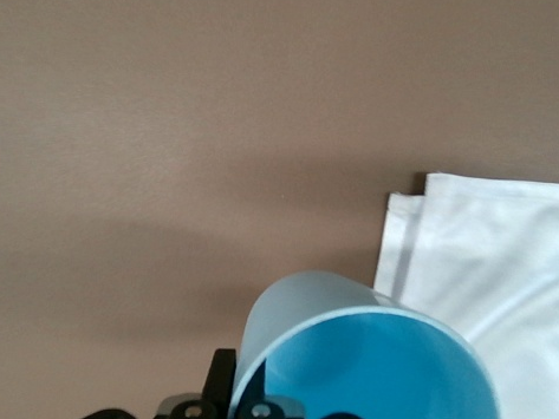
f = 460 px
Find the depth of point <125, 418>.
11.1 centimetres
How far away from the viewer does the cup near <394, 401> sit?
18.3 centimetres
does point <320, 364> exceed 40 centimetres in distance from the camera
No
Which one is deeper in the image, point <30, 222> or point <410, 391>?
Point <30, 222>
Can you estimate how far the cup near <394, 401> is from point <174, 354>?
14.3 centimetres
